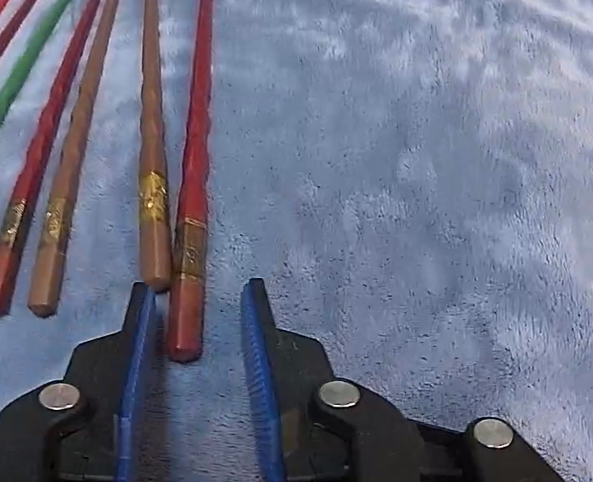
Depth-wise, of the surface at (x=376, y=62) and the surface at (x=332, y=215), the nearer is the surface at (x=332, y=215).
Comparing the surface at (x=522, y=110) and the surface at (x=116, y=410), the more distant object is the surface at (x=522, y=110).
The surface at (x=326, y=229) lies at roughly 14.3 cm from the camera.
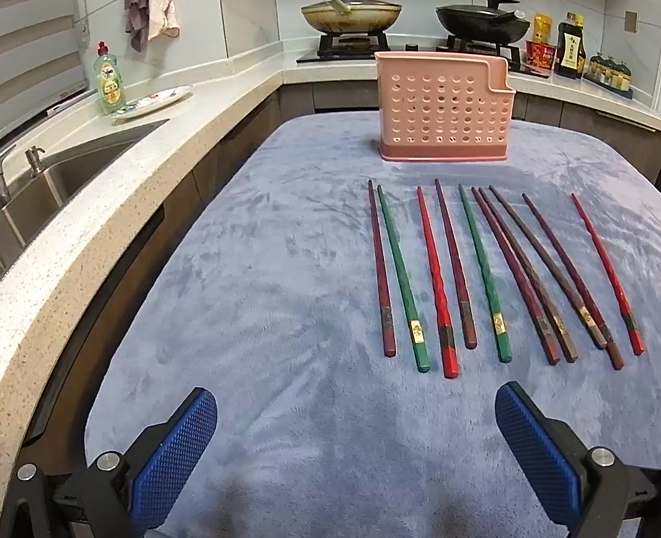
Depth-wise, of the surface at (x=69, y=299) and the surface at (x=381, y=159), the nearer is the surface at (x=69, y=299).
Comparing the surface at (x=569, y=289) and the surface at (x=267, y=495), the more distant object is the surface at (x=569, y=289).
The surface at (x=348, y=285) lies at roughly 27.3 cm from the camera.
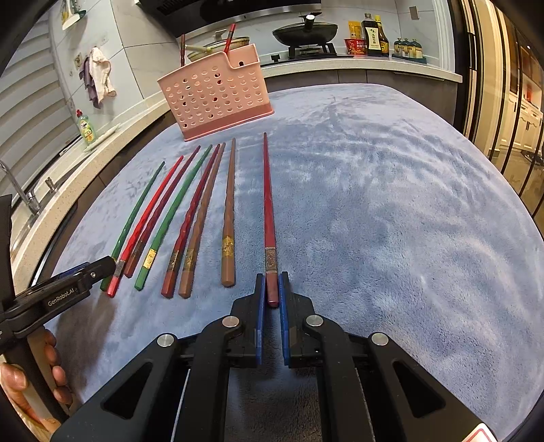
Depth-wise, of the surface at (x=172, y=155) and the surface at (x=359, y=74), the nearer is the surface at (x=172, y=155).
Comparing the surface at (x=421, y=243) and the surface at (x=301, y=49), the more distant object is the surface at (x=301, y=49).
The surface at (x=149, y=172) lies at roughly 31.2 cm from the camera.
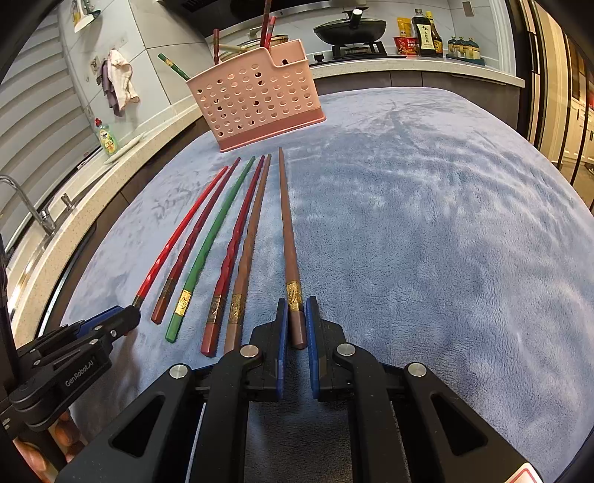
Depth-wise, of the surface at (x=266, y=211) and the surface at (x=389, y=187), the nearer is the surface at (x=389, y=187).
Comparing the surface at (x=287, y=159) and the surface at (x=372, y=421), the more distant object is the surface at (x=287, y=159).
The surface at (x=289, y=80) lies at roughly 26.7 cm from the camera.
